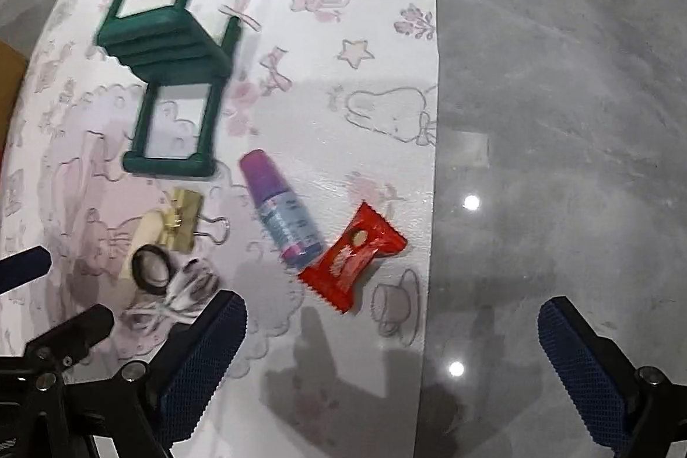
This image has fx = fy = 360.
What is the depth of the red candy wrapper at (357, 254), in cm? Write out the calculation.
True size ~ 4.3 cm
Endpoints: (321, 295), (387, 222)
Size in pixels = sqrt((387 - 321)**2 + (295 - 222)**2) = 98 px
Depth = focal length * true size / size in pixels = 360 * 4.3 / 98 = 15.8 cm
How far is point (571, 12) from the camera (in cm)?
18.2
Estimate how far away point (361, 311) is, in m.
0.159
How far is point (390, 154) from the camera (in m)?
0.170
